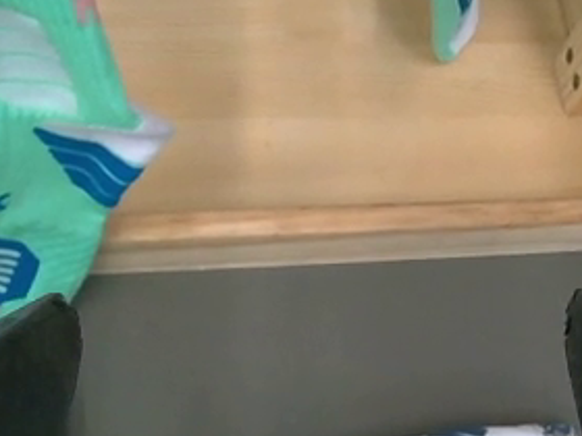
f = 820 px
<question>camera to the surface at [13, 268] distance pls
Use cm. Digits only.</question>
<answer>43.2</answer>
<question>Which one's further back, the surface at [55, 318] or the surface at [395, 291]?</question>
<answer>surface at [395, 291]</answer>
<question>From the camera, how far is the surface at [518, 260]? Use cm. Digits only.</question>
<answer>50.8</answer>
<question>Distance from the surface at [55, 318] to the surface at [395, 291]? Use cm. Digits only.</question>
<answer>37.3</answer>
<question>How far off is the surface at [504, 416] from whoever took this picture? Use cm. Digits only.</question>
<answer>46.8</answer>
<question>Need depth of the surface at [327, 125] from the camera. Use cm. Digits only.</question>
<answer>53.0</answer>
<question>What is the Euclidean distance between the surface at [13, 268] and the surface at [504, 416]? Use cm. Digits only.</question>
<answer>28.4</answer>
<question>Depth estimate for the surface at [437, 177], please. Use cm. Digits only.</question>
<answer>52.2</answer>
